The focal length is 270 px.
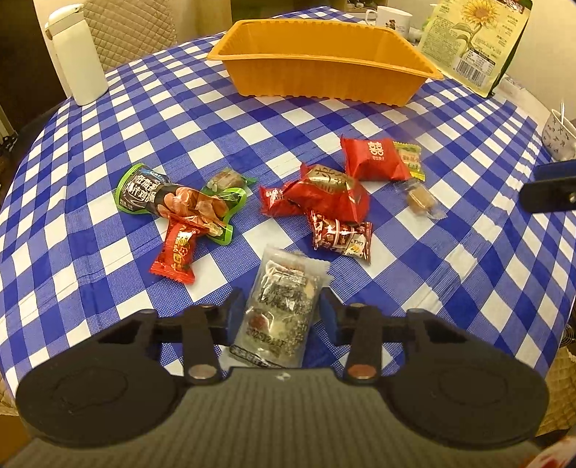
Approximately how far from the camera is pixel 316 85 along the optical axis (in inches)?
11.33

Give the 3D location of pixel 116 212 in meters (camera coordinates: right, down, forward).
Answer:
(-0.152, -0.018, 0.209)

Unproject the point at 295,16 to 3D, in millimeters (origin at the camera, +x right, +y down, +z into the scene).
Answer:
(22, -570, 550)

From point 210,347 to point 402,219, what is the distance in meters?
0.189

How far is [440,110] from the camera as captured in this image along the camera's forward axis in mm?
320

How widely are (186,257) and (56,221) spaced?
0.151 metres

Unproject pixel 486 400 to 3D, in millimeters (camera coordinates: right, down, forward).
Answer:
(45, 38, 41)

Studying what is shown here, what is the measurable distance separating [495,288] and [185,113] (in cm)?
37.5

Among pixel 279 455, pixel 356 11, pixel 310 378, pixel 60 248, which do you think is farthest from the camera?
pixel 356 11

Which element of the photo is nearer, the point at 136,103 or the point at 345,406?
the point at 345,406

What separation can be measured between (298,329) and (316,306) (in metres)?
0.018

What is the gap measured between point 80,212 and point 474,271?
351mm

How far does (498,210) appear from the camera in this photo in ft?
0.717

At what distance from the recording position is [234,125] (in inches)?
10.70

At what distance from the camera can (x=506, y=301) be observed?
0.171 m

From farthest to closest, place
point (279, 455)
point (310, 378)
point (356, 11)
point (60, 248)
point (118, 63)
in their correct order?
point (356, 11) → point (118, 63) → point (60, 248) → point (310, 378) → point (279, 455)

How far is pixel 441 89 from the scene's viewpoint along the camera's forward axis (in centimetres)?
36.0

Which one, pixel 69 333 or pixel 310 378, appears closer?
pixel 310 378

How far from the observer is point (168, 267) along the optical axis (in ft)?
0.584

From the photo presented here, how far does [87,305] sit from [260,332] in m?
0.138

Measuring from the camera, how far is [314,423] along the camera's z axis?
45mm

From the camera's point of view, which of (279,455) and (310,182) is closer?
(279,455)

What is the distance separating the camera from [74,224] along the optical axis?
19.2 cm
